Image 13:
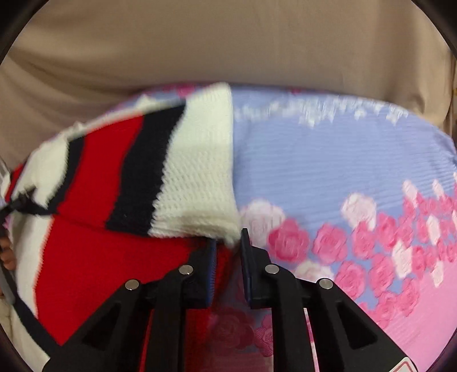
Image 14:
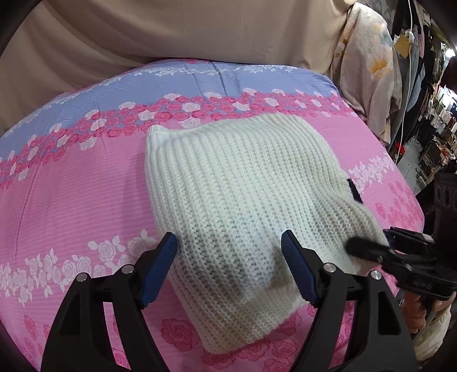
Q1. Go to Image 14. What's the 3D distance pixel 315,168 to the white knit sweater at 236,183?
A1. roughly 9.1 centimetres

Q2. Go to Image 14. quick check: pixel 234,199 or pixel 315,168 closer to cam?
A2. Going with pixel 234,199.

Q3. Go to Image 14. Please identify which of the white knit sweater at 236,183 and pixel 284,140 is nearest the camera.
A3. Going with the white knit sweater at 236,183.

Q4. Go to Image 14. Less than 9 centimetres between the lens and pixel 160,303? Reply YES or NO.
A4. NO.

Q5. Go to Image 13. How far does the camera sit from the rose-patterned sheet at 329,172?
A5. About 15.1 centimetres from the camera.

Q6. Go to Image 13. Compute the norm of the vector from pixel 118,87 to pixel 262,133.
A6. Looks like 28.0 centimetres.

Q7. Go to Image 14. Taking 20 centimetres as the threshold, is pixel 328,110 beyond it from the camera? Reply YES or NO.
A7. YES.

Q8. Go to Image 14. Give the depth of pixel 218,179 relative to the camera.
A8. Roughly 14.9 centimetres.

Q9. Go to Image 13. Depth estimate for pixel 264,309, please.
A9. That's 10.2 centimetres.

